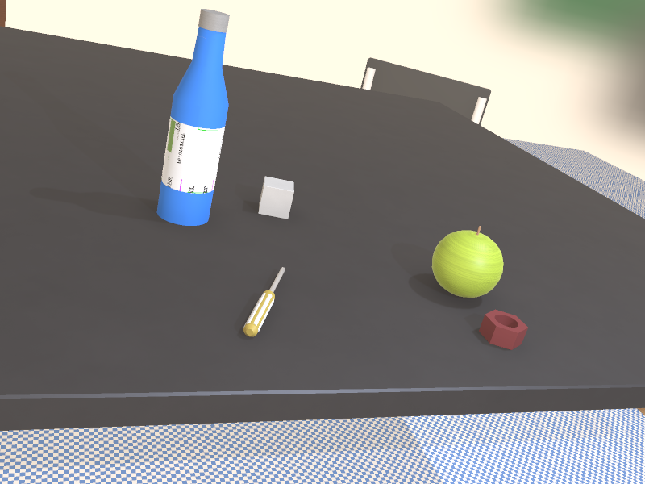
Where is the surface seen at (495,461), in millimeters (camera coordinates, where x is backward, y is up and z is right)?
(-1811, -593, 467)

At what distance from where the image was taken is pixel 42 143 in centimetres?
89.7

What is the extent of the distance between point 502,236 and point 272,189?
1.190ft

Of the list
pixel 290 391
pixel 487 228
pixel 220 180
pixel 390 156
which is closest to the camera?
pixel 290 391

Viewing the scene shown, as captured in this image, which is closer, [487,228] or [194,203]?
[194,203]

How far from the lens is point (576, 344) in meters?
0.712

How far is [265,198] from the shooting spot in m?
0.835

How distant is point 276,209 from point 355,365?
0.316 metres

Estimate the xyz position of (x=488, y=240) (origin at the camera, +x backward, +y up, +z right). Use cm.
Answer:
(-73.4, 0.1, 18.2)

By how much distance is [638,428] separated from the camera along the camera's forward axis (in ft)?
6.981

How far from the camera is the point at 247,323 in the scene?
0.576m

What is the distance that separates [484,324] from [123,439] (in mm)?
1155

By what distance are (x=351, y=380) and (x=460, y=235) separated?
25.1 cm

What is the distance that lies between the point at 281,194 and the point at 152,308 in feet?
0.960

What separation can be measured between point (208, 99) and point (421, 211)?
16.14 inches

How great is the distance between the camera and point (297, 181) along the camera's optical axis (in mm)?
998

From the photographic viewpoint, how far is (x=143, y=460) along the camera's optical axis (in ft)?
5.005

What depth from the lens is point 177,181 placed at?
73.9 centimetres

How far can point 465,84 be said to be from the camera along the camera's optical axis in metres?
2.200

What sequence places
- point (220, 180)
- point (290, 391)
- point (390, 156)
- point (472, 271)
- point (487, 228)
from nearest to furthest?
1. point (290, 391)
2. point (472, 271)
3. point (220, 180)
4. point (487, 228)
5. point (390, 156)

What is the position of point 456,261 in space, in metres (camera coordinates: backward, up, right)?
(-0.717, -0.021, 0.144)

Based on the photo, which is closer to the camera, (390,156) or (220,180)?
(220,180)
